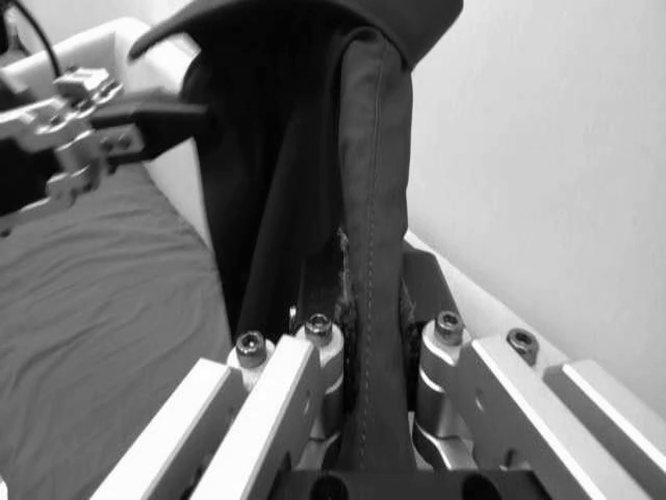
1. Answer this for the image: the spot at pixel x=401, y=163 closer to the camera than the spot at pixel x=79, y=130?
Yep
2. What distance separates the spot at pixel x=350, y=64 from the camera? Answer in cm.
12.0
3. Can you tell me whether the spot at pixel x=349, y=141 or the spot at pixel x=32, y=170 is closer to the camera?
spot at pixel x=349, y=141
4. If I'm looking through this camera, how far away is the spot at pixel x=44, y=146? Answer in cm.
18.4
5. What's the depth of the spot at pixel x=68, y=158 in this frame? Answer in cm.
19.1
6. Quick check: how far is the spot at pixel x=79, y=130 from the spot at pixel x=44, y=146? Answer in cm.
1.8
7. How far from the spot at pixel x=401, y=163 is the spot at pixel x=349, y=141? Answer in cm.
1.9
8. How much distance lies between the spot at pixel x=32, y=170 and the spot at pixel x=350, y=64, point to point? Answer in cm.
18.8
